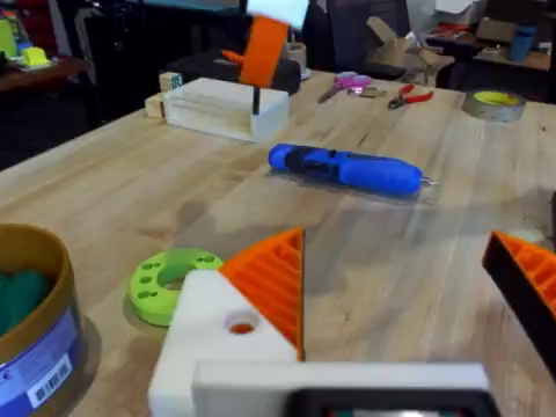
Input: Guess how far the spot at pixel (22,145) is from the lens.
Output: 2620 millimeters
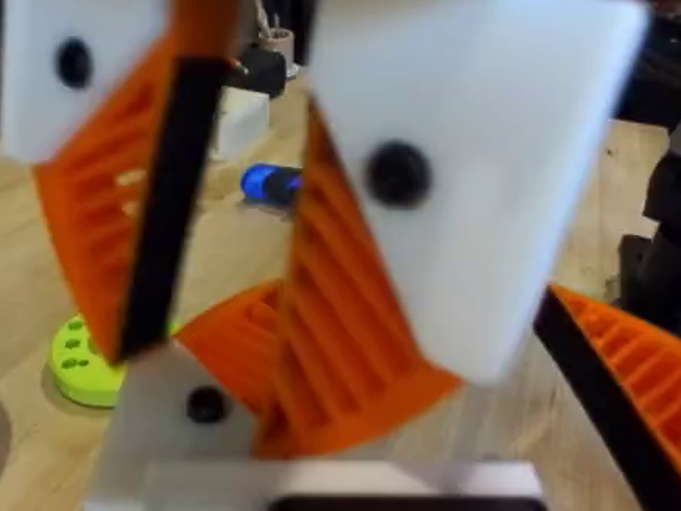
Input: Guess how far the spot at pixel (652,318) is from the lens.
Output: 467 millimeters
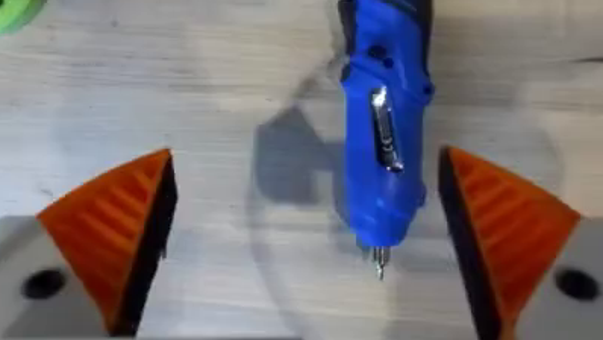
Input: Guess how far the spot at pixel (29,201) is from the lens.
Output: 393 millimeters
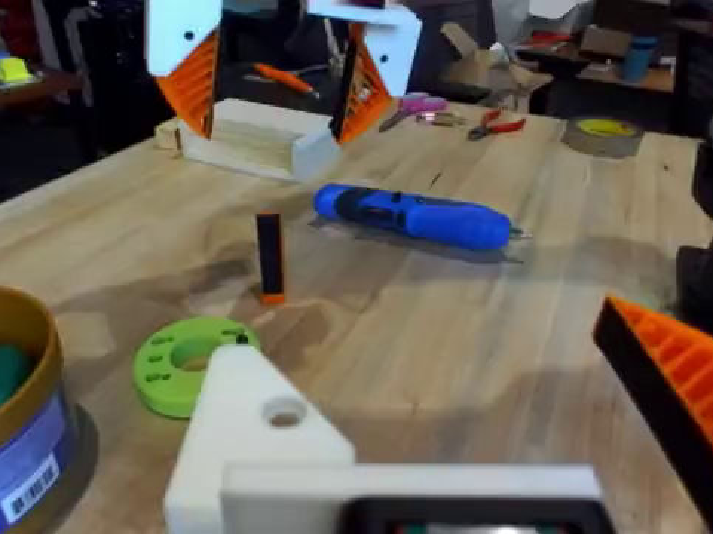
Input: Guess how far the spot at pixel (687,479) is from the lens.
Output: 151 millimeters
